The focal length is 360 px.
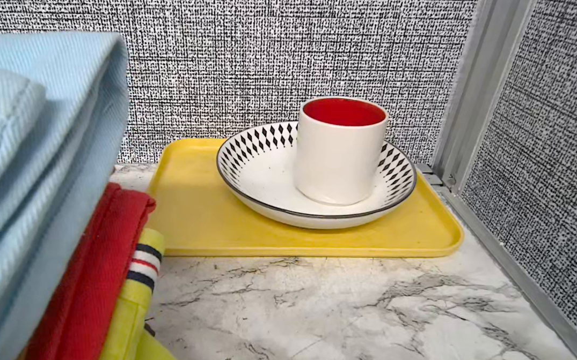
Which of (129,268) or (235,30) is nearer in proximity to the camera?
(129,268)

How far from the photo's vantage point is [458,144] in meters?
0.479

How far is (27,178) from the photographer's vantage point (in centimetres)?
11.4

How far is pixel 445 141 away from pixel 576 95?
5.47 inches

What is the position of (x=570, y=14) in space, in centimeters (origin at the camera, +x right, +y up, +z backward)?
(26.2, 14.2, -39.1)

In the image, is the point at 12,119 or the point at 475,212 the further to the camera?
the point at 475,212

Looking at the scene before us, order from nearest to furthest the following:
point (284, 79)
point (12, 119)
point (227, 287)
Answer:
point (12, 119), point (227, 287), point (284, 79)

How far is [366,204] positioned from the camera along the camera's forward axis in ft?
1.222

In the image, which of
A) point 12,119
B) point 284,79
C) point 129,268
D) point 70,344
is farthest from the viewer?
point 284,79

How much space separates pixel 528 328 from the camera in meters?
0.275

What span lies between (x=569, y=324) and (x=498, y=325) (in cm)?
4.7

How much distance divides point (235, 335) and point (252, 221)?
129 mm

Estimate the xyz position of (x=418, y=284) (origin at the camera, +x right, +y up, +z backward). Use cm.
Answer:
(10.5, -8.2, -30.3)

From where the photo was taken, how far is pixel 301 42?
0.432 m

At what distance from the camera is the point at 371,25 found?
435 mm

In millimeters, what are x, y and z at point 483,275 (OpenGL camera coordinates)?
(164, -78, -319)

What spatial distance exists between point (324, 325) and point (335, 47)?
0.986 feet

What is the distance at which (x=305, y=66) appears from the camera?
445 mm

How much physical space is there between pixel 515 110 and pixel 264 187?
0.290 m

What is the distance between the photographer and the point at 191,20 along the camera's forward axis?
16.02 inches

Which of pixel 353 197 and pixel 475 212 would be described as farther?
pixel 475 212

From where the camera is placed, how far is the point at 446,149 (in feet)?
1.621

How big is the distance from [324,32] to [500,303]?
1.005ft
